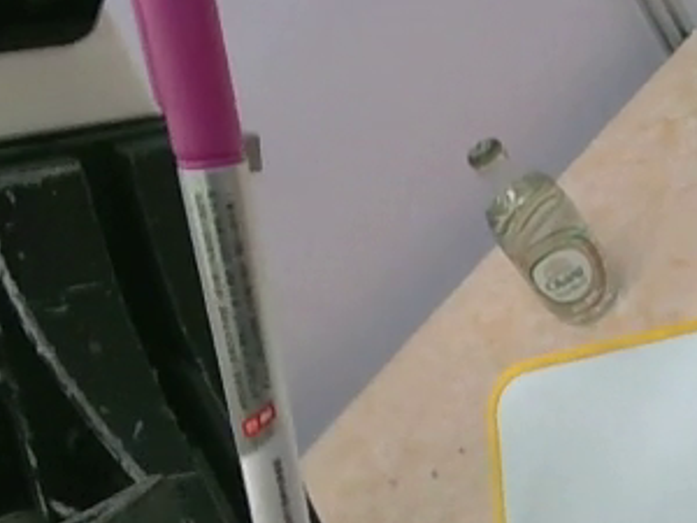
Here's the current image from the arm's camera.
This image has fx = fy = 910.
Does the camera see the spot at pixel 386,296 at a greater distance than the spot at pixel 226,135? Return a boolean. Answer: true
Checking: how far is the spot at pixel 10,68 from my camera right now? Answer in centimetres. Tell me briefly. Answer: Close to 21.0 cm.
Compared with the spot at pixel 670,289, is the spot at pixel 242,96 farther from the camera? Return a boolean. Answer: true
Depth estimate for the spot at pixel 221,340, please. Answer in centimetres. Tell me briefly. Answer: Maybe 15.8 cm.
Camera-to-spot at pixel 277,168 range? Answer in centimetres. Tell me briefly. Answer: Approximately 88.3 cm.
